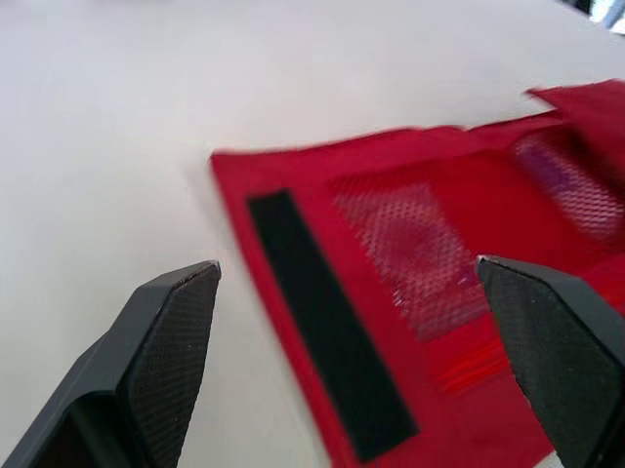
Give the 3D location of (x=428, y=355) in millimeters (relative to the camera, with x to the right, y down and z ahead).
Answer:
(48, 50, 159)

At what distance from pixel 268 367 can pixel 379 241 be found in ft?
0.28

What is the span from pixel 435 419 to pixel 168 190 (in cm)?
15.5

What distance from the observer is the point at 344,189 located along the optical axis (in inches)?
8.31

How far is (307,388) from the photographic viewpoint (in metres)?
0.14

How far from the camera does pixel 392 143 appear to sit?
0.25 metres

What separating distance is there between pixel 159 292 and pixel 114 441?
0.03 metres

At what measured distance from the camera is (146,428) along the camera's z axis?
6.2cm

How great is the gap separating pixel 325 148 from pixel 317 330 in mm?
119

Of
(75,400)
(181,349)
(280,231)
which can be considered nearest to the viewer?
(75,400)

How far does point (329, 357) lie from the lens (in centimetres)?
15.1

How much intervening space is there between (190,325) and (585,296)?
0.251ft

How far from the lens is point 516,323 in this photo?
8.5 cm

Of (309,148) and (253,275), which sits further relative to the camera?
(309,148)

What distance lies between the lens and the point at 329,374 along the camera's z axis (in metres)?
0.15

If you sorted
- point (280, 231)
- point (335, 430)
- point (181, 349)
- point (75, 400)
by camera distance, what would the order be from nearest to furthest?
point (75, 400)
point (181, 349)
point (335, 430)
point (280, 231)

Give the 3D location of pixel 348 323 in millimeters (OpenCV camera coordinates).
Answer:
(14, 37, 162)

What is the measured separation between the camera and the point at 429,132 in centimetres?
26.1

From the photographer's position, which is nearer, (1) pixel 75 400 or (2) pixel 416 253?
(1) pixel 75 400

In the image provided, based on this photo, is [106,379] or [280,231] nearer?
[106,379]

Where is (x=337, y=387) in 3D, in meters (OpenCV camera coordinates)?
(0.009, 0.058, 0.145)

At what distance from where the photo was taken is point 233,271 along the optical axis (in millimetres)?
167

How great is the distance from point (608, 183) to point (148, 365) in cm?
27.1
